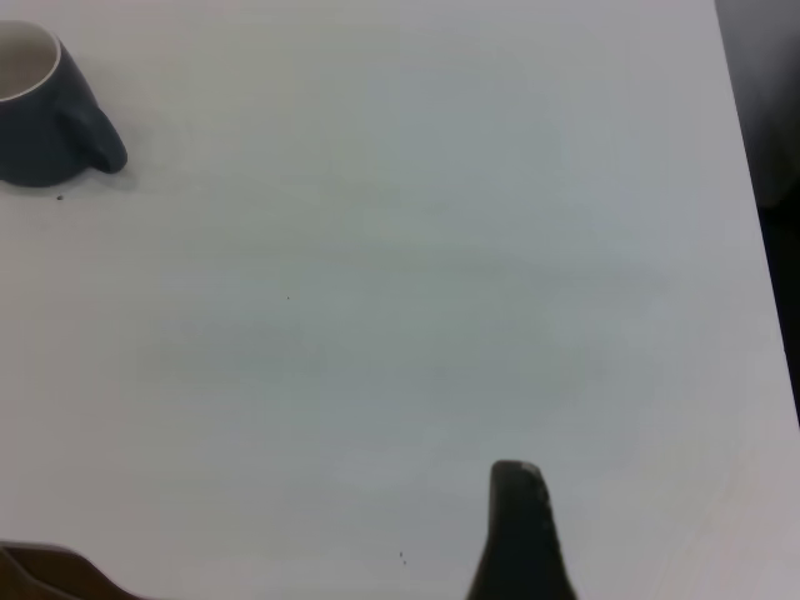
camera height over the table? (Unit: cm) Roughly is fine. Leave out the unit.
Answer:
46
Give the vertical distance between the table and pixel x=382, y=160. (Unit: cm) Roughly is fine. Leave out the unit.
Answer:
0
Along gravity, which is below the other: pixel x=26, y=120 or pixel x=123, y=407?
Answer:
pixel x=123, y=407
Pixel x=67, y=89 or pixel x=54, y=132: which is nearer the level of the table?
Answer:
pixel x=54, y=132
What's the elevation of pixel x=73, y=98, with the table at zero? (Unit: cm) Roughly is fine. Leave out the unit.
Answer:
6
